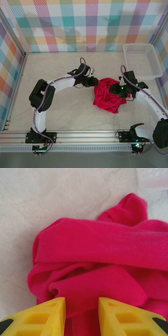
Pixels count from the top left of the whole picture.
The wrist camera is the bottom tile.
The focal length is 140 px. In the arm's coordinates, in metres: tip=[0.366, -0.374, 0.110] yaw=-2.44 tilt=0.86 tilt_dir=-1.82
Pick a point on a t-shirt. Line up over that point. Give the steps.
T-shirt: pixel (110, 258)
Going straight down, the gripper lands at: (82, 304)
Error right in the picture ≈ 0.015 m
Error up in the picture ≈ 0.030 m
Picture right, in the arm's axes = (cos(yaw), sin(yaw)) = (cos(-2.44), sin(-2.44)) = (-0.764, -0.645)
Picture up, in the arm's axes = (-sin(yaw), cos(yaw)) = (0.645, -0.764)
Move = error right × picture right + error up × picture up = 0.015 × (-0.764, -0.645) + 0.030 × (0.645, -0.764) = (0.008, -0.033) m
Goal = tip + move = (0.366, -0.374) + (0.008, -0.033) = (0.374, -0.407) m
Distance to move = √(0.008² + (-0.033)²) = 0.034 m
Lined up to begin with (within 0.02 m)? 0.034 ≥ 0.02, so no
